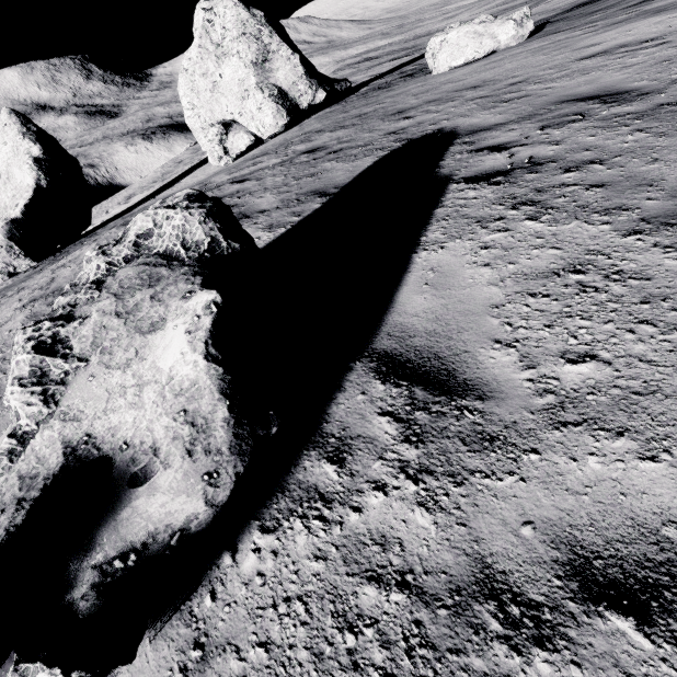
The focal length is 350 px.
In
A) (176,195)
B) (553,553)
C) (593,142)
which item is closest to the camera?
(553,553)

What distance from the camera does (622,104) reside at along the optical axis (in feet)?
15.4

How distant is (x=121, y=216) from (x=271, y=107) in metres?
10.0

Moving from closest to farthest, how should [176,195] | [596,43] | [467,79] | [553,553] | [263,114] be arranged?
[553,553] < [176,195] < [596,43] < [467,79] < [263,114]

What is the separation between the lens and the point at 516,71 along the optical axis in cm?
827

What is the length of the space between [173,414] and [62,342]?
0.83 metres

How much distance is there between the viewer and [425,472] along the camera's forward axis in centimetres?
181

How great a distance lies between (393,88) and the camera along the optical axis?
46.4ft

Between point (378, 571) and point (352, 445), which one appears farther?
point (352, 445)

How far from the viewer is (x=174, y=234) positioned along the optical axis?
2369 millimetres

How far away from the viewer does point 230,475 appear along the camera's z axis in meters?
1.75

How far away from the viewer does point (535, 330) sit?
2.27 metres

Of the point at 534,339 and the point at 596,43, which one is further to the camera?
the point at 596,43

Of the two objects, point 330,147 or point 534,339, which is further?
point 330,147

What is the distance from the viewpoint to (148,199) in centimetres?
1909

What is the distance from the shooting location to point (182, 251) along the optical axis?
2343 mm

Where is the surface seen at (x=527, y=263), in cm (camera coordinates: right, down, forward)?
(148, -59, 276)

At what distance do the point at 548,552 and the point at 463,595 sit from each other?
0.38 metres

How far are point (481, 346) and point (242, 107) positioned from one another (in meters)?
17.8

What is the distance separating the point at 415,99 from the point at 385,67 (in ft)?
116

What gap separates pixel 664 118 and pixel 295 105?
15711mm

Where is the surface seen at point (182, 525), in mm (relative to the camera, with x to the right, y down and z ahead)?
(-731, 874, 1627)

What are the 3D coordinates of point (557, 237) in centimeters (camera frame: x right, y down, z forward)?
(178, -82, 288)
